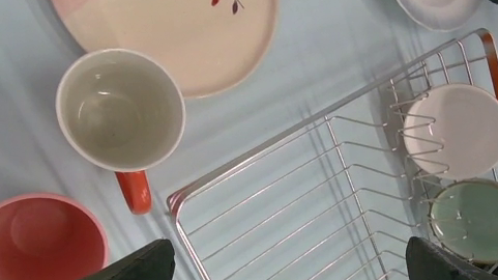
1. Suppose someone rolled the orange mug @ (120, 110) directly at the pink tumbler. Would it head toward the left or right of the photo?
left
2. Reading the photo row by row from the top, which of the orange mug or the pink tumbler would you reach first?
the orange mug
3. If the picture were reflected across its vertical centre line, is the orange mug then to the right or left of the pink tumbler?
left
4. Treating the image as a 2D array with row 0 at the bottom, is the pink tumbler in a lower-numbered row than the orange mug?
yes
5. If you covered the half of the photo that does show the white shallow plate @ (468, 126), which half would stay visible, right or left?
left
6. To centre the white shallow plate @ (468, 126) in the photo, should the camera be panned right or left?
right
